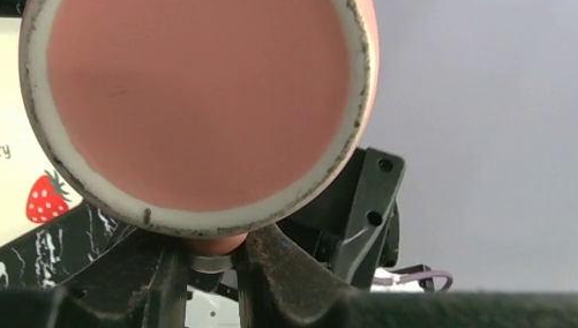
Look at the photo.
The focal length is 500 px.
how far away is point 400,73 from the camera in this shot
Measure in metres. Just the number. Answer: 0.768
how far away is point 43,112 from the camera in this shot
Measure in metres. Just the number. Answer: 0.074
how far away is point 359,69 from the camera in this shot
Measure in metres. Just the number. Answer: 0.076
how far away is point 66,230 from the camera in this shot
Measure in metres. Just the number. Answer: 0.639
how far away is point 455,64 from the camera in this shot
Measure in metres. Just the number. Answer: 0.753
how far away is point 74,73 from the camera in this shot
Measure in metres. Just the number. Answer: 0.071
